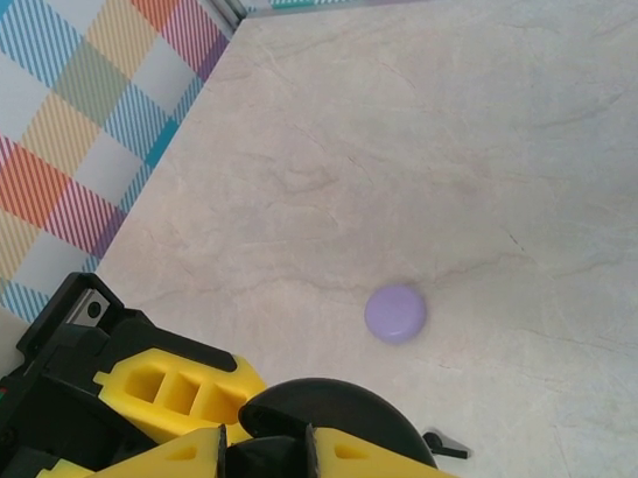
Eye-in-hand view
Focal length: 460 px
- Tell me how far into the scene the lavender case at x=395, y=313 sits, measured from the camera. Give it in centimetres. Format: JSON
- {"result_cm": 37.3}
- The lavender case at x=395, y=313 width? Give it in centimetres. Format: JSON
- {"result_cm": 4.9}
